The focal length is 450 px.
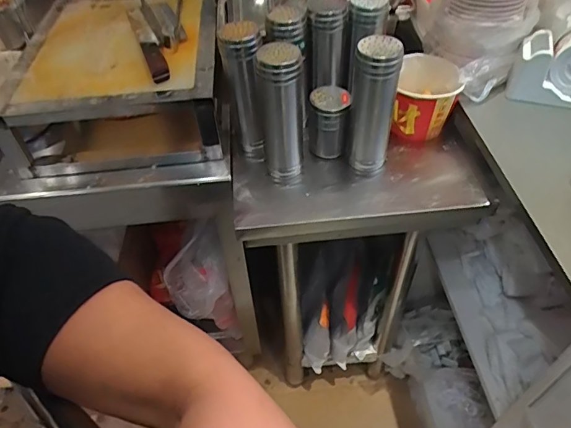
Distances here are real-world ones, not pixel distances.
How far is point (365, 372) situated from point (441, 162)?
741 mm

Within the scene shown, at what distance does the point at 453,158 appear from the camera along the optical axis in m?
0.762

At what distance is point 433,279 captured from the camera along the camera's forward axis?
3.881 feet

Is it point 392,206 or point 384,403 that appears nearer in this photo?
point 392,206

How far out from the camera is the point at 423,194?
2.322 feet

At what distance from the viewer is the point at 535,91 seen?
2.355ft

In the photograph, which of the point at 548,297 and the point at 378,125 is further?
the point at 548,297

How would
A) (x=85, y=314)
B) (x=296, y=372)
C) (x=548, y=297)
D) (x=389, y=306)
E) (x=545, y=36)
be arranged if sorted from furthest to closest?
(x=296, y=372)
(x=389, y=306)
(x=548, y=297)
(x=545, y=36)
(x=85, y=314)

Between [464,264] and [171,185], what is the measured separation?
0.605 meters

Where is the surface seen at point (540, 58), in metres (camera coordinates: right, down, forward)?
(0.386, -0.236, 0.686)

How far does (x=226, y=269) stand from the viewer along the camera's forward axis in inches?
36.65

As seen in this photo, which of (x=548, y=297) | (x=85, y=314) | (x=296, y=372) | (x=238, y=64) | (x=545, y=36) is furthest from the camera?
(x=296, y=372)

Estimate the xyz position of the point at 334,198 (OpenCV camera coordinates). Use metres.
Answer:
(0.079, -0.025, 0.724)

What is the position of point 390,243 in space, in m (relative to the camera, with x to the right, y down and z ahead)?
(0.259, 0.074, 1.117)

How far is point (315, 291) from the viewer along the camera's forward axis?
42.47 inches

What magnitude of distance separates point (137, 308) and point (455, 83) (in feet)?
2.052

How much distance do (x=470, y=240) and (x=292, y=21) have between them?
563 mm

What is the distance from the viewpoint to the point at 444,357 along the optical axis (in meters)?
1.146

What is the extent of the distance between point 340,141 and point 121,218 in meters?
0.398

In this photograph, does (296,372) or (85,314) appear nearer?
(85,314)

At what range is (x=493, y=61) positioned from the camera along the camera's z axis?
705 mm

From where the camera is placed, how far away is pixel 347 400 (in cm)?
125.3

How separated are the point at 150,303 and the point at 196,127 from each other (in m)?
0.510
